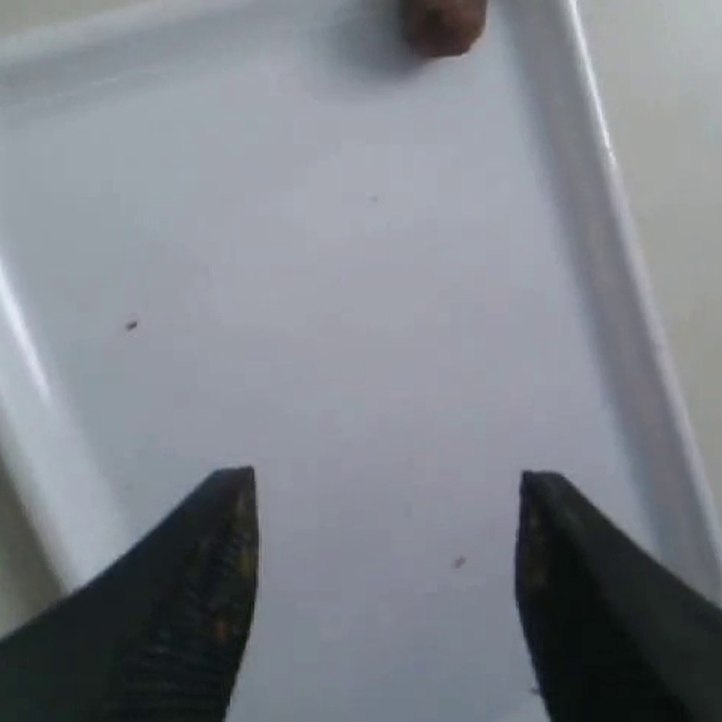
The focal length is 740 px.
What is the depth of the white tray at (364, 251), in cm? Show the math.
Real size ≈ 20.1 cm
Edge pixels: (1, 454), (641, 278)
Apparent size = √((641 − 1)² + (454 − 278)²) = 664 px
Depth = focal length × real size ÷ apparent size = 740 × 20.1 ÷ 664 = 22.4 cm
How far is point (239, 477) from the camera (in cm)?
11.1
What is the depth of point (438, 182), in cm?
22.7
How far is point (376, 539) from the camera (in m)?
0.230
